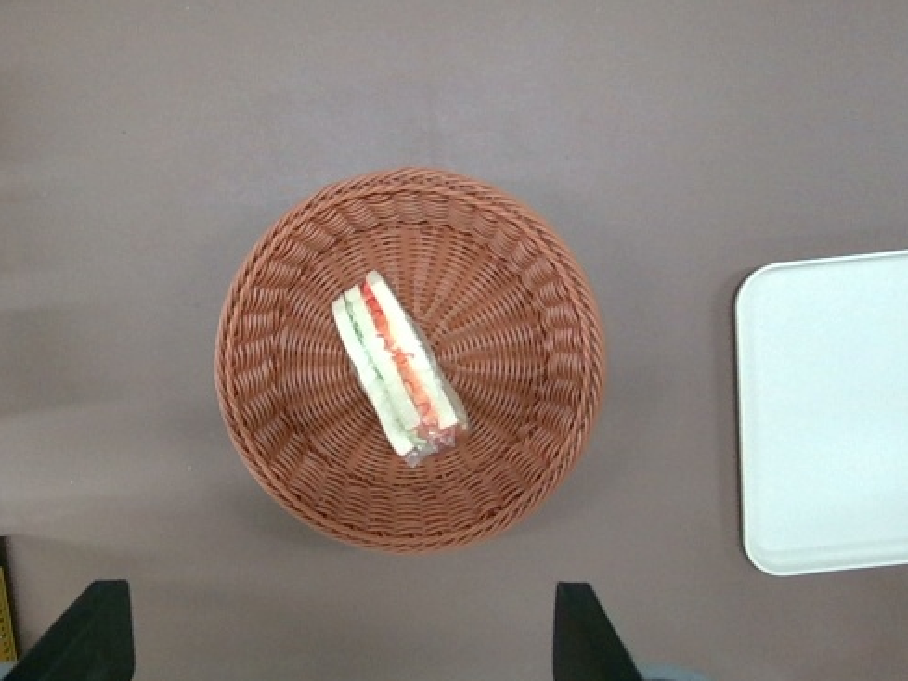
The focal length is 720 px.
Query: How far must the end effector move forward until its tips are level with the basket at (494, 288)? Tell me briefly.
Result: Estimated 16.6 inches.
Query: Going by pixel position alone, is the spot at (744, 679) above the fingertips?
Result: Nope.
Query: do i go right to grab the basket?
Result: Yep.
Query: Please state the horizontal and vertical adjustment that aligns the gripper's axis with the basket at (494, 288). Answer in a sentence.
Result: It's 3.5 inches to the right and 1.6 inches up in the gripper's frame.
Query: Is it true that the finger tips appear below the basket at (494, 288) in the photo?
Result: Yep.
